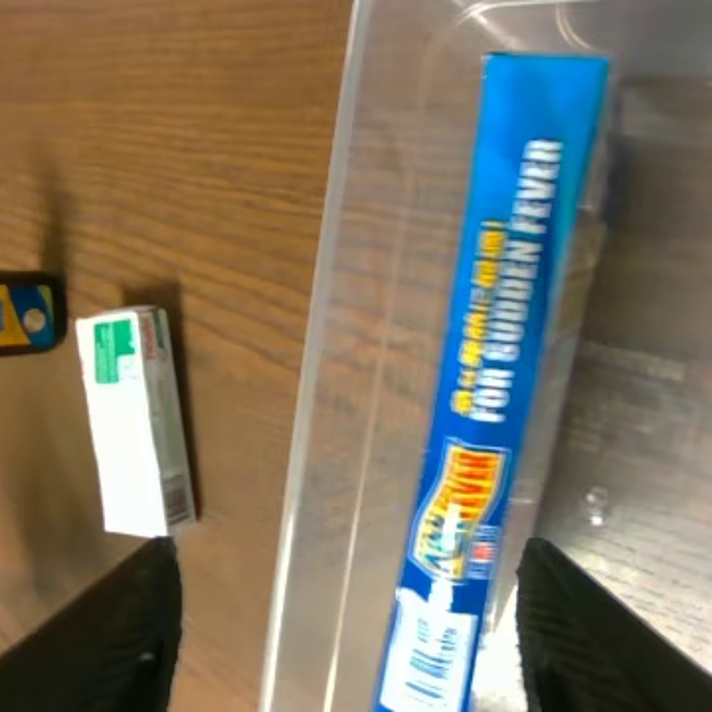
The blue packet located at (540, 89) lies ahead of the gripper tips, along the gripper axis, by 7.3 centimetres.
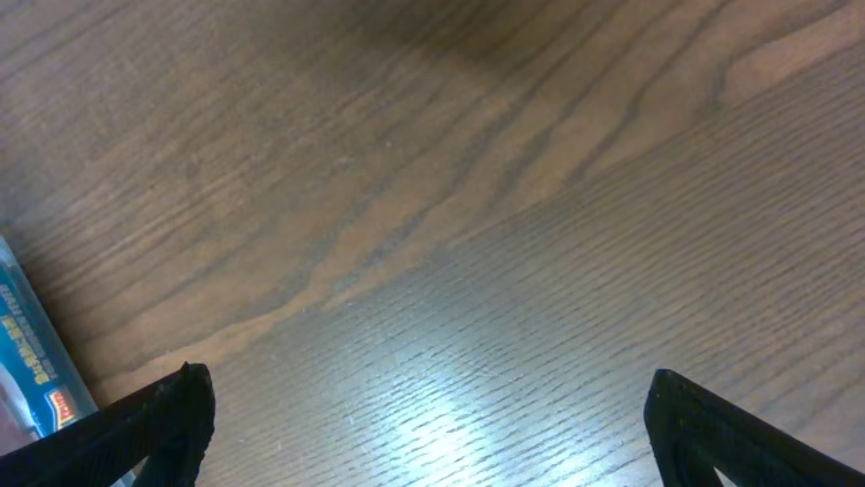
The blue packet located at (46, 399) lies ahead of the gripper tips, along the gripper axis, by 10.7 centimetres.
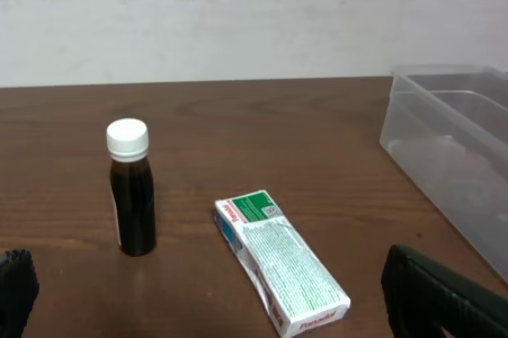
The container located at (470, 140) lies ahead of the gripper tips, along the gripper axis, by 20.6 centimetres.
